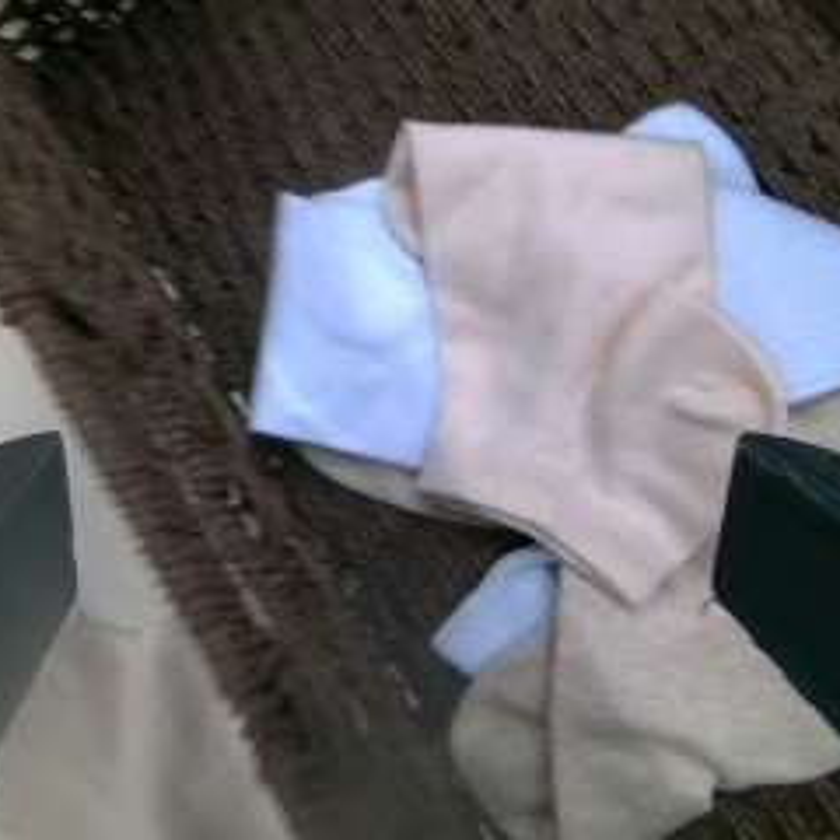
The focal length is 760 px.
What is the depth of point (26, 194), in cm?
18.2
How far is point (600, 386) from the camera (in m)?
0.21
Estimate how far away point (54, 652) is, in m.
0.25
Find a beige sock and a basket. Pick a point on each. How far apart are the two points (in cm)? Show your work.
Beige sock: pixel (607, 386), depth ≈ 20.5 cm
Basket: pixel (117, 120), depth ≈ 27.3 cm
Gap across the image ≈ 18.0 cm
Depth gap = 27.3 - 20.5 = 6.8 cm
Total distance = √(gap across the image² + depth gap²) = √(18.0² + 6.8²) = 19.2 cm
